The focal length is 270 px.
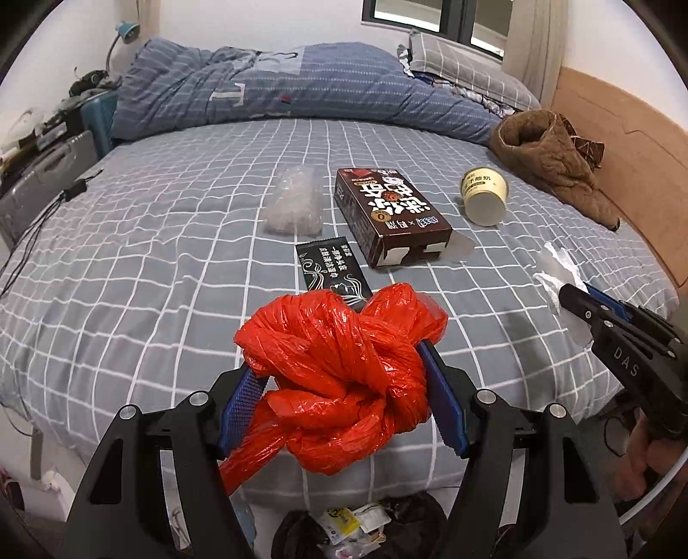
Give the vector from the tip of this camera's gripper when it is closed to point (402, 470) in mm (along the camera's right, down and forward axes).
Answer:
(46, 105, 26)

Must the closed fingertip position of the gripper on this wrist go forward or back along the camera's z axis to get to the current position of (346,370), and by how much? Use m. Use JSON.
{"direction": "back", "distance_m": 0.043}

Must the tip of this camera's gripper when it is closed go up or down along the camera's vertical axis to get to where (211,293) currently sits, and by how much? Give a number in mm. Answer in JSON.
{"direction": "up", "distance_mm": 24}

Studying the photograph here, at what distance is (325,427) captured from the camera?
8.5 centimetres

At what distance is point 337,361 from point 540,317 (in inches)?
10.76

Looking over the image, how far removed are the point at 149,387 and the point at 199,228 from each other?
20.9 centimetres

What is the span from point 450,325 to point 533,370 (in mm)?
99

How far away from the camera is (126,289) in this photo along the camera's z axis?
0.713 ft

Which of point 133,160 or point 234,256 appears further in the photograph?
point 133,160

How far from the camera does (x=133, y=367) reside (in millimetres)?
164

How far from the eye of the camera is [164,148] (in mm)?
575

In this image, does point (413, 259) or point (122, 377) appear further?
point (413, 259)

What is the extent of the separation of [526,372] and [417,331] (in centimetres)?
16.9

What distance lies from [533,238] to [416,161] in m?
0.321

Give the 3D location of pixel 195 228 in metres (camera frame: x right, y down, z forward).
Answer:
(-0.188, -0.070, 0.299)

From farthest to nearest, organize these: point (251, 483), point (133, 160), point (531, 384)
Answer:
1. point (133, 160)
2. point (531, 384)
3. point (251, 483)

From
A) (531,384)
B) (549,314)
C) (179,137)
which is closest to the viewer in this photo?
(531,384)

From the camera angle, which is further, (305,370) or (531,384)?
(531,384)

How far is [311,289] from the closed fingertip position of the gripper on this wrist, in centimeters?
12.5

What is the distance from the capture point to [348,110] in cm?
75.0

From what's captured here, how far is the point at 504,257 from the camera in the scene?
12.32 inches

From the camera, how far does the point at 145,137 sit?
0.661m

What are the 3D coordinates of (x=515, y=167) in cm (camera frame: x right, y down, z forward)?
(52.4, -34.5, 61.5)

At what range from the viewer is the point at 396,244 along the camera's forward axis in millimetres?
255

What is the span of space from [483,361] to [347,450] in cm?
16.5

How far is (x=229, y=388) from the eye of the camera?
0.078 meters

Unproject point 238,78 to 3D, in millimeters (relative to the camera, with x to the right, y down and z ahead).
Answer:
(-344, -680, 639)
